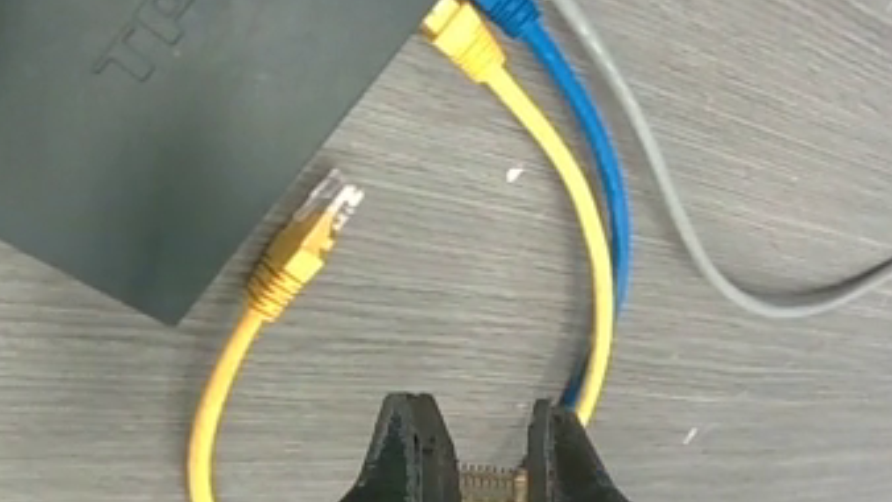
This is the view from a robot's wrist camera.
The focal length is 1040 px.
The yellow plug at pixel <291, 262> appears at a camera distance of twenty-seven centimetres.
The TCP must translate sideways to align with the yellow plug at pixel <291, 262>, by five centimetres left.
